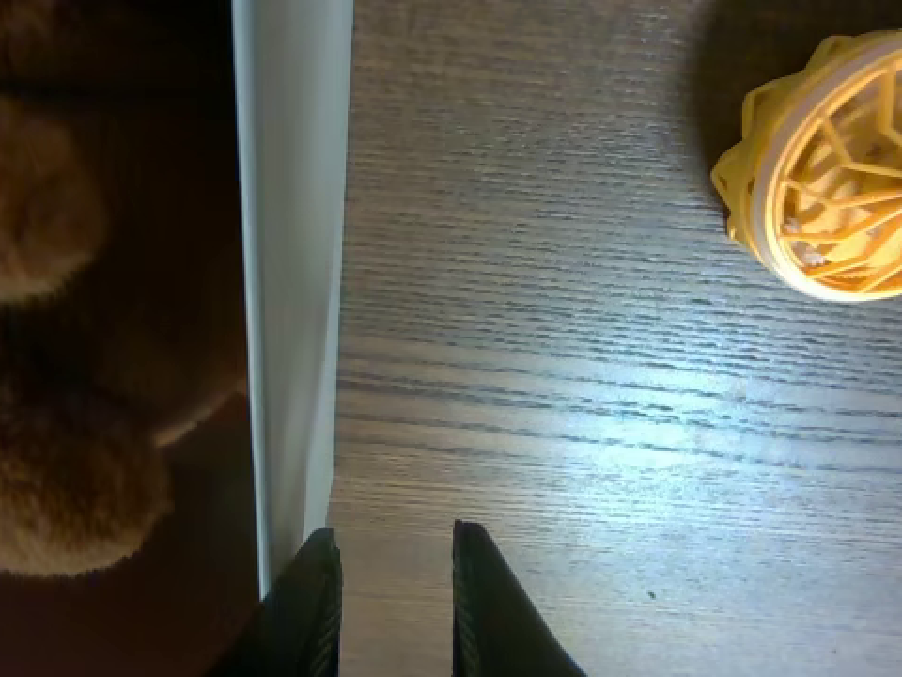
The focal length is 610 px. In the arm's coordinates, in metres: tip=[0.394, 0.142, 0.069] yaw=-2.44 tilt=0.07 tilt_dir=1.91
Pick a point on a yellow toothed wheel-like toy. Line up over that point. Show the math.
Yellow toothed wheel-like toy: pixel (850, 179)
Spot straight below the gripper: (388, 329)
Gap right in the picture ≈ 0.088 m
Gap up in the picture ≈ 0.049 m
Picture right, in the arm's axes = (cos(yaw), sin(yaw)) = (cos(-2.44), sin(-2.44)) = (-0.764, -0.645)
Picture up, in the arm's axes = (-sin(yaw), cos(yaw)) = (0.645, -0.764)
Move = gap right × picture right + gap up × picture up = 0.088 × (-0.764, -0.645) + 0.049 × (0.645, -0.764) = (-0.036, -0.094) m
Target = tip + move = (0.394, 0.142) + (-0.036, -0.094) = (0.358, 0.048) m
Distance to move = √((-0.036)² + (-0.094)²) = 0.101 m
Lined up already (within 0.02 m)? 0.101 ≥ 0.02, so no
